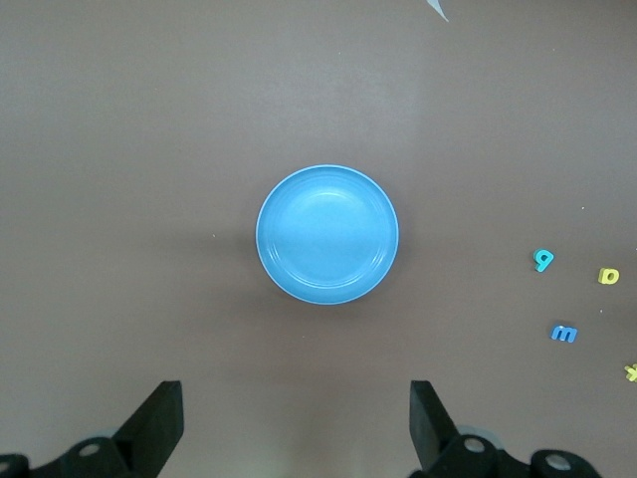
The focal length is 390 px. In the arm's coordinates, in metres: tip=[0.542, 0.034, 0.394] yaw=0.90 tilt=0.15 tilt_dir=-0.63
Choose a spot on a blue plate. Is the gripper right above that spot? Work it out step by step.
Blue plate: at (328, 223)
Where the gripper would land: (312, 220)
Error right in the picture ≈ 0.024 m
Error up in the picture ≈ -0.005 m
Picture right, in the arm's axes = (cos(yaw), sin(yaw)) = (cos(0.90), sin(0.90)) = (0.622, 0.783)
Picture up, in the arm's axes = (-sin(yaw), cos(yaw)) = (-0.783, 0.622)
Move = error right × picture right + error up × picture up = 0.024 × (0.622, 0.783) + (-0.005) × (-0.783, 0.622) = (0.019, 0.016) m
New position = tip + move = (0.542, 0.034) + (0.019, 0.016) = (0.561, 0.050) m
Distance to move = √(0.019² + 0.016²) = 0.025 m
Lined up (within 0.02 m)? 0.025 ≥ 0.02, so no
